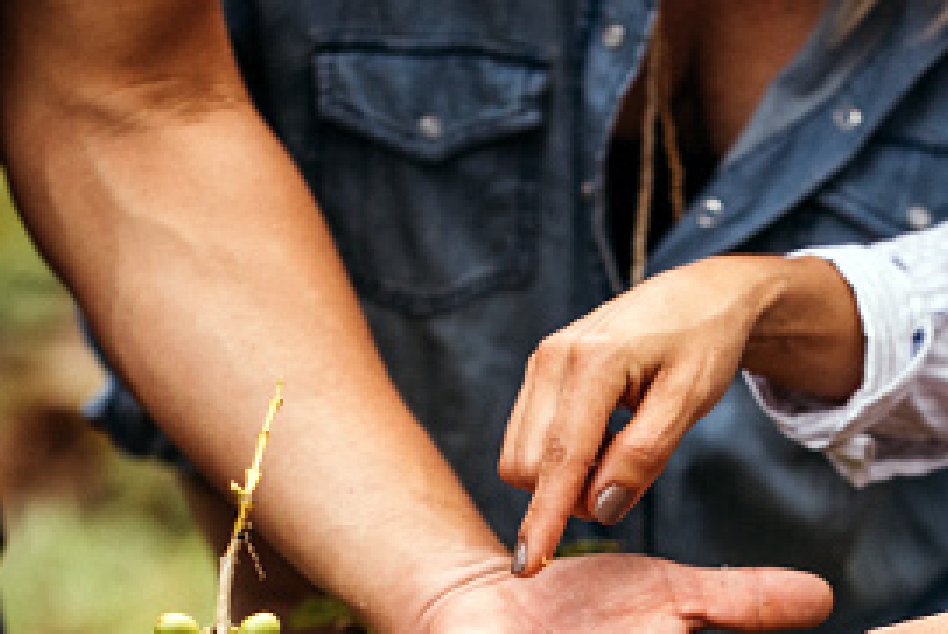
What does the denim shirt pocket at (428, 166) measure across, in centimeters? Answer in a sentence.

From the image, the width of the denim shirt pocket at (428, 166) is estimated at 11.9 cm.

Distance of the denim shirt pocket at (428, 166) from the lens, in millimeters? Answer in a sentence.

The distance between the lens and the denim shirt pocket at (428, 166) is 1513 mm.

